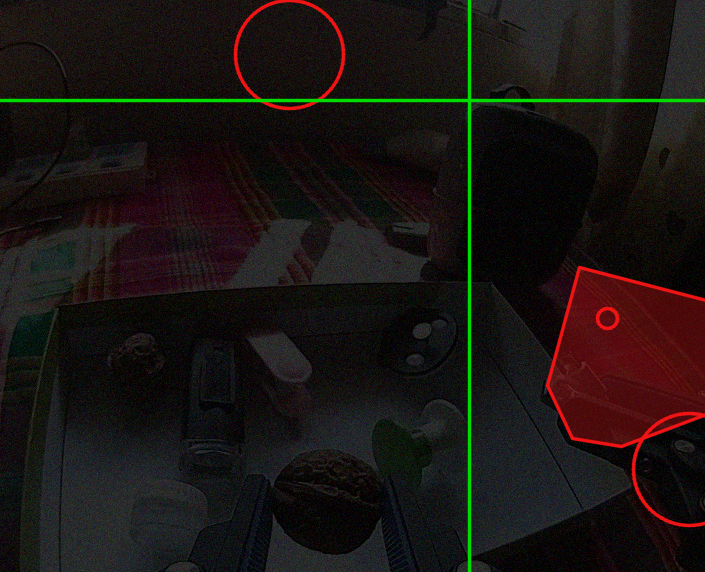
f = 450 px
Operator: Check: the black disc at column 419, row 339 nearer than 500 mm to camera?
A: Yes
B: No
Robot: A: Yes
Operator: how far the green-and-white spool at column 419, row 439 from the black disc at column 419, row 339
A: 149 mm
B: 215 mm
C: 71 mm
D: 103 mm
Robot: C: 71 mm
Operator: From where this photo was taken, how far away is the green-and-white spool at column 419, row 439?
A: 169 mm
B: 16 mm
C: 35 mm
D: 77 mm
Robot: A: 169 mm
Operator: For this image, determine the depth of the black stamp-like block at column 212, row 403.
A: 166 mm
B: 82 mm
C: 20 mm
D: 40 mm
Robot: A: 166 mm
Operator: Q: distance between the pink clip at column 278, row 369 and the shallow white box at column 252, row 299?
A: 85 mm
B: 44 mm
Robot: B: 44 mm
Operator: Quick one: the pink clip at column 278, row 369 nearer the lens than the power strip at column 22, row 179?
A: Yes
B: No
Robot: A: Yes
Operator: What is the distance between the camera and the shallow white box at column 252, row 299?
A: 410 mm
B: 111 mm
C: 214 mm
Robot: C: 214 mm
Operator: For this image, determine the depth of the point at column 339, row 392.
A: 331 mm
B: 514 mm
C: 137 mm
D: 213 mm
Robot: D: 213 mm
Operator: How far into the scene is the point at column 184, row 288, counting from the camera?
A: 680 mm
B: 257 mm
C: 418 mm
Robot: B: 257 mm
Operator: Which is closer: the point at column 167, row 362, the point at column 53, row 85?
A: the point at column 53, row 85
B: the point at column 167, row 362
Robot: B: the point at column 167, row 362
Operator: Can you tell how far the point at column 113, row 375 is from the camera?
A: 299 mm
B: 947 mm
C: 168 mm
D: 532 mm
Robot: C: 168 mm
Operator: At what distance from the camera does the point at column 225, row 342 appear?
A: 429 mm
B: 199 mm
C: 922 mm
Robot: B: 199 mm
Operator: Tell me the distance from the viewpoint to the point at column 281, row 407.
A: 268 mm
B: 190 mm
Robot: B: 190 mm
